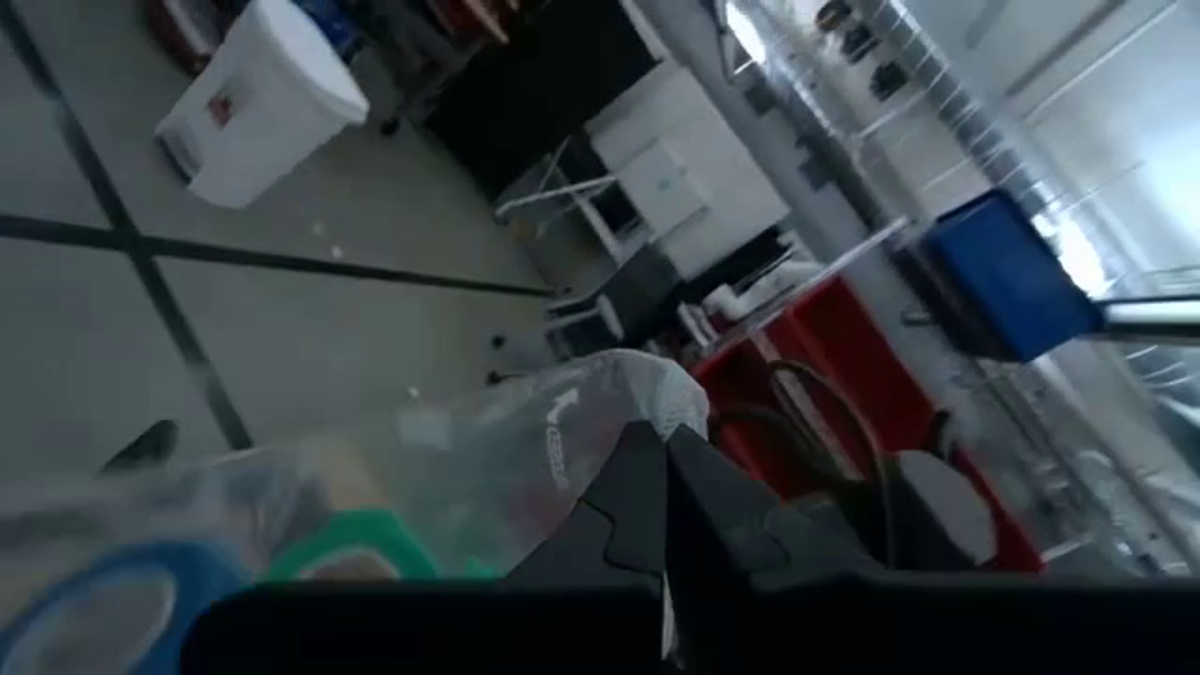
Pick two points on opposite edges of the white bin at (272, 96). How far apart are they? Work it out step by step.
Real size ≈ 66.6 cm
Opposite edges: (173, 158), (330, 46)
Apparent size = √((330 − 173)² + (158 − 46)²) = 193 px
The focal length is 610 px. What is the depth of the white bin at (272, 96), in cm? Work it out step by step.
Depth = focal length × real size / apparent size = 610 × 66.6 / 193 = 210.5 cm
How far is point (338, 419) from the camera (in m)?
2.02
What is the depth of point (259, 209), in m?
2.35
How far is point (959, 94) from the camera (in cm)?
337.1
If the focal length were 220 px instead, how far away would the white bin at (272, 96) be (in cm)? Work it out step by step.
Depth = focal length × real size / apparent size = 220 × 66.6 / 193 = 75.9 cm
